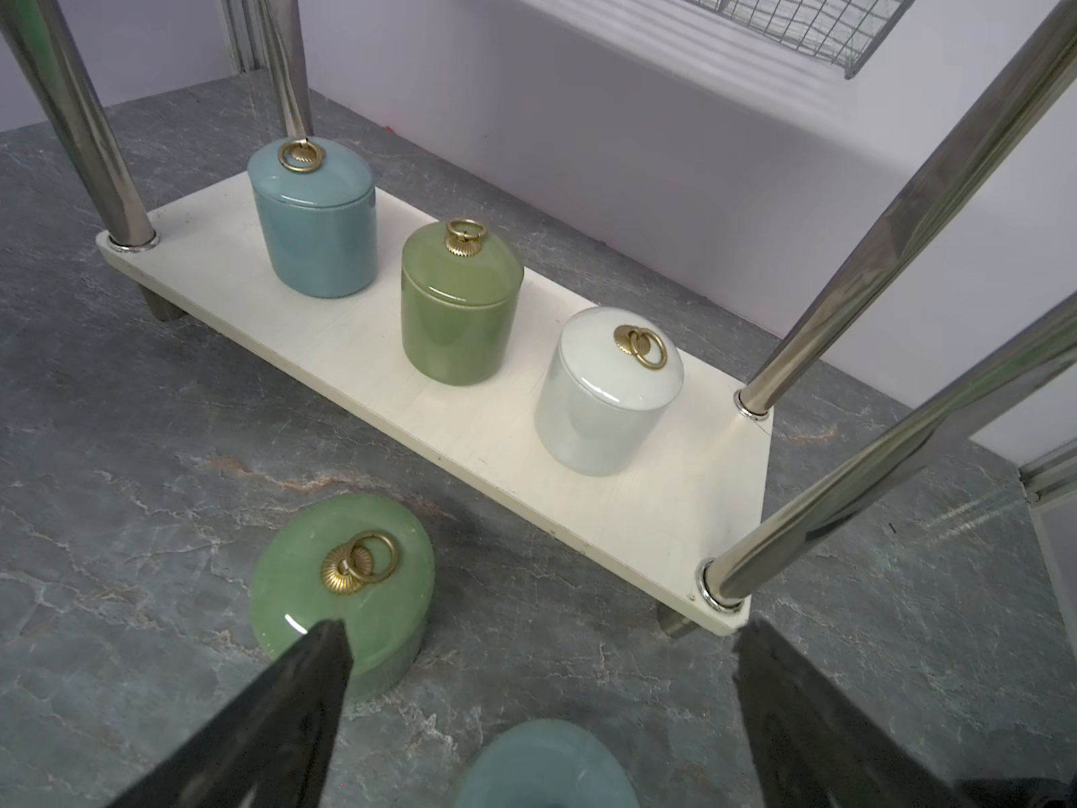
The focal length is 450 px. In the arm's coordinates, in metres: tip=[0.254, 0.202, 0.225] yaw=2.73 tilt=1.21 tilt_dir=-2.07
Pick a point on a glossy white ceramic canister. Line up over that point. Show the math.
Glossy white ceramic canister: pixel (616, 374)
Where the gripper would land: (456, 761)
Gap right in the image ≈ 0.055 m
Gap up in the image ≈ 0.145 m
Image right, in the arm's axes = (cos(yaw), sin(yaw)) = (cos(2.73), sin(2.73)) = (-0.916, 0.400)
Image up, in the arm's axes = (-sin(yaw), cos(yaw)) = (-0.400, -0.916)
Move = gap right × image right + gap up × image up = 0.055 × (-0.916, 0.400) + 0.145 × (-0.400, -0.916) = (-0.108, -0.111) m
Target = tip + move = (0.254, 0.202) + (-0.108, -0.111) = (0.146, 0.091) m
Distance to move = √((-0.108)² + (-0.111)²) = 0.155 m
Already lined up (within 0.02 m)? 0.155 ≥ 0.02, so no
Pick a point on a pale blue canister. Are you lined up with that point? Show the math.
Pale blue canister: pixel (311, 180)
Where the gripper would land: (456, 761)
Gap right in the image ≈ -0.134 m
Gap up in the image ≈ 0.252 m
Image right, in the arm's axes = (cos(yaw), sin(yaw)) = (cos(2.73), sin(2.73)) = (-0.916, 0.400)
Image up, in the arm's axes = (-sin(yaw), cos(yaw)) = (-0.400, -0.916)
Move = gap right × image right + gap up × image up = -0.134 × (-0.916, 0.400) + 0.252 × (-0.400, -0.916) = (0.022, -0.284) m
Target = tip + move = (0.254, 0.202) + (0.022, -0.284) = (0.276, -0.082) m
Distance to move = √(0.022² + (-0.284)²) = 0.285 m
Lined up (within 0.02 m)? 0.285 ≥ 0.02, so no
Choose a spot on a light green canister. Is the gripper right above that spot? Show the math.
Light green canister: pixel (463, 271)
Where the gripper would land: (456, 761)
Gap right in the image ≈ -0.034 m
Gap up in the image ≈ 0.202 m
Image right, in the arm's axes = (cos(yaw), sin(yaw)) = (cos(2.73), sin(2.73)) = (-0.916, 0.400)
Image up, in the arm's axes = (-sin(yaw), cos(yaw)) = (-0.400, -0.916)
Move = gap right × image right + gap up × image up = -0.034 × (-0.916, 0.400) + 0.202 × (-0.400, -0.916) = (-0.050, -0.199) m
Target = tip + move = (0.254, 0.202) + (-0.050, -0.199) = (0.204, 0.003) m
Distance to move = √((-0.050)² + (-0.199)²) = 0.205 m
Lined up (within 0.02 m)? 0.205 ≥ 0.02, so no
